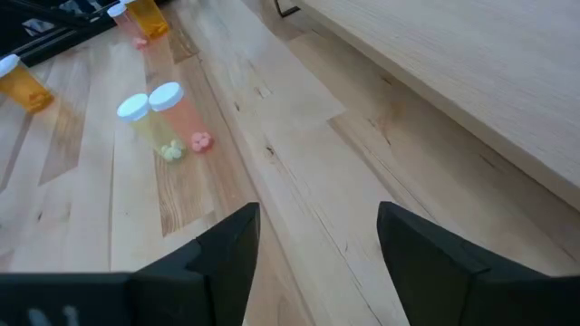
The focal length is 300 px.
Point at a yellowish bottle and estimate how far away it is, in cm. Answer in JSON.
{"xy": [143, 119], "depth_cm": 23.4}
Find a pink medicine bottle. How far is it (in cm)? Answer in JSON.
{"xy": [169, 103], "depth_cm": 22.3}
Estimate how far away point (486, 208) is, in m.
0.168
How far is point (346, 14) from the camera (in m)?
0.257
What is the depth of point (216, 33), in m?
0.425
